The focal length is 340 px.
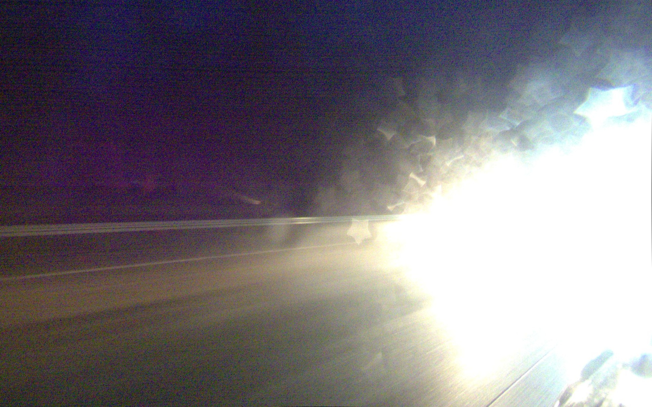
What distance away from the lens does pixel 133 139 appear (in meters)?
26.0

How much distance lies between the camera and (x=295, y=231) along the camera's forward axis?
15.4 metres

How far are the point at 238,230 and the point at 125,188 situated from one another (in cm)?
1609

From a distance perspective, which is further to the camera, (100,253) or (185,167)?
(185,167)

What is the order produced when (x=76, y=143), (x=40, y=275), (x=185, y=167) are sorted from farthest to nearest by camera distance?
(x=185, y=167) > (x=76, y=143) > (x=40, y=275)

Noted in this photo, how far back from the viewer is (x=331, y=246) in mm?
11388

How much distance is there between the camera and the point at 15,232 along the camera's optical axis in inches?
369

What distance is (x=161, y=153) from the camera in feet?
92.5

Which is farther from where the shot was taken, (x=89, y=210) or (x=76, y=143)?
(x=76, y=143)

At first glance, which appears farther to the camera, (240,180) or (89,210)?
(240,180)

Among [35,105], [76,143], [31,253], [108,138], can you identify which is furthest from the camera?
[108,138]

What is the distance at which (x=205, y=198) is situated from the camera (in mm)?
25413

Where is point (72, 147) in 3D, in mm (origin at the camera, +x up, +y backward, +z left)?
(2697, -17929, 13226)

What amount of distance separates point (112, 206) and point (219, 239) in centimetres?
661

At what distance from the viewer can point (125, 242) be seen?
36.1 ft

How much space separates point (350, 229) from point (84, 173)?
1481cm

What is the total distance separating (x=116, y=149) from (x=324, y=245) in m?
22.0

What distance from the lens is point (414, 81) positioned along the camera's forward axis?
1.10 meters

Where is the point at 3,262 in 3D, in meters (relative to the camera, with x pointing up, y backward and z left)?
(-1.64, -9.14, 8.62)

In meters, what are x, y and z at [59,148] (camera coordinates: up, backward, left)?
(2.60, -17.85, 13.86)

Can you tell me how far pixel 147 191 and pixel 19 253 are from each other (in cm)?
1567

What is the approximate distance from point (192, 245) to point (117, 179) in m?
17.2

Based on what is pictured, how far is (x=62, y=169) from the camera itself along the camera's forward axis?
17998 mm
